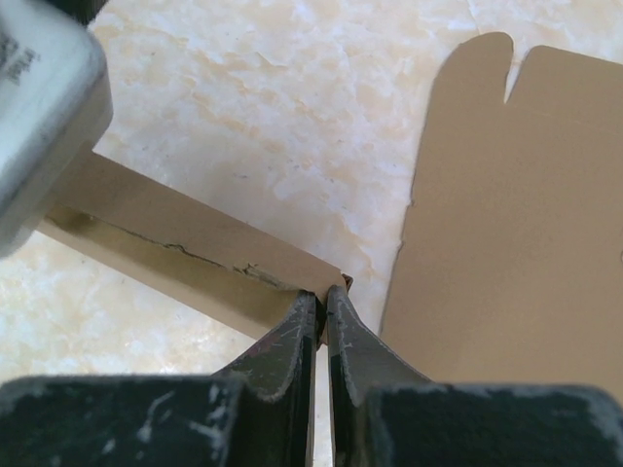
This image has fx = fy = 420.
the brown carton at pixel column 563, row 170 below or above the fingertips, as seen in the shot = above
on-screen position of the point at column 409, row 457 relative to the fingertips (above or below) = below
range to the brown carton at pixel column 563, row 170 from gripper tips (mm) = 267
